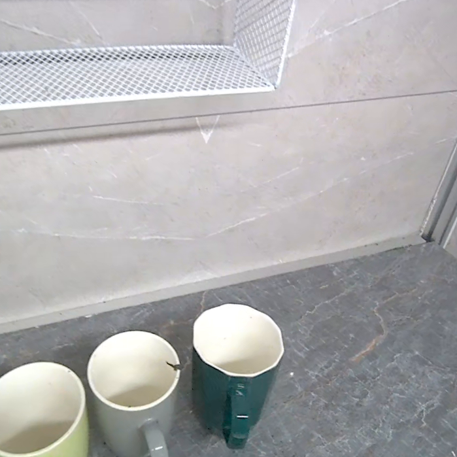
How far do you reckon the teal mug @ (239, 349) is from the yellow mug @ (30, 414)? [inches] 8.0 in
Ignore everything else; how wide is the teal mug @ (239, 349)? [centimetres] 7.3 cm
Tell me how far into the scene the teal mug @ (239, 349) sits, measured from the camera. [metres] 0.439 m
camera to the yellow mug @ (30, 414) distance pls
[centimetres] 38.5 cm
